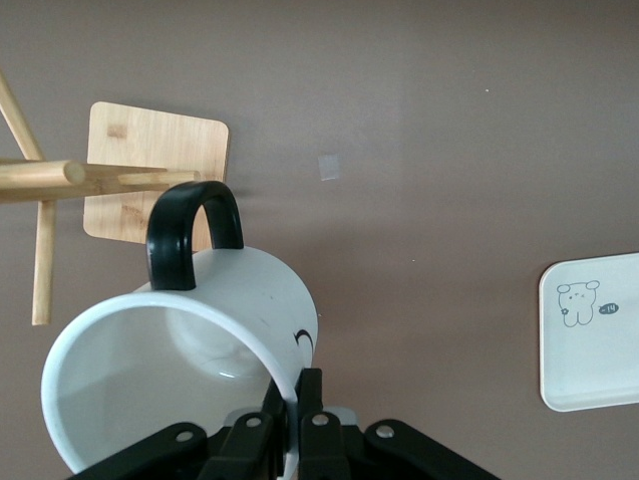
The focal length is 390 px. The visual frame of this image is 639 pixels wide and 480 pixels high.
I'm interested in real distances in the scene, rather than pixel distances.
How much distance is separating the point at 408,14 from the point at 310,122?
0.173 metres

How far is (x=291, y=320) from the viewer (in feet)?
0.529

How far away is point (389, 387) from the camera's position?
534mm

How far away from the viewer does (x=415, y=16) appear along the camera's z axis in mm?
466

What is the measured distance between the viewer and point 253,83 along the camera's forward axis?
467 millimetres

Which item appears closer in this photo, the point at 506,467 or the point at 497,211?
the point at 497,211

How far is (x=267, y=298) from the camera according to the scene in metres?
0.157

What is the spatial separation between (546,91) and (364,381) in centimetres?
44.4

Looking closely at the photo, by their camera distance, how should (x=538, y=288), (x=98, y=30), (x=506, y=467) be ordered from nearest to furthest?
(x=98, y=30) < (x=538, y=288) < (x=506, y=467)

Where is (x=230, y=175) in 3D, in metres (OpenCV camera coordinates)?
(-0.111, -0.080, 0.483)

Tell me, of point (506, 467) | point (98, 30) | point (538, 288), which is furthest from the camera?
point (506, 467)

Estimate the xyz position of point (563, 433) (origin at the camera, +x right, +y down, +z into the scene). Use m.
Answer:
(0.358, 0.284, 0.561)

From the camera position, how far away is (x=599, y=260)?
0.521m

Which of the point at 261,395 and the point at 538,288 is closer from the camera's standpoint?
the point at 261,395

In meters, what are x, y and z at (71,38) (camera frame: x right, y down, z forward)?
(-0.287, -0.233, 0.450)

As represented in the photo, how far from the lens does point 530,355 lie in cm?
53.9

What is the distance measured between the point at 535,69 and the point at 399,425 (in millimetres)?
517

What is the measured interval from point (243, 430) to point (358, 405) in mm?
464

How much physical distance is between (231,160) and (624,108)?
1.658 ft

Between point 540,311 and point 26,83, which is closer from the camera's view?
point 26,83

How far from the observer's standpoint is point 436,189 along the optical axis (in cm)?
49.8

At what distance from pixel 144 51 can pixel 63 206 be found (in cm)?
21.2

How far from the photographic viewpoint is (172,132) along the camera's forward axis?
18.26 inches
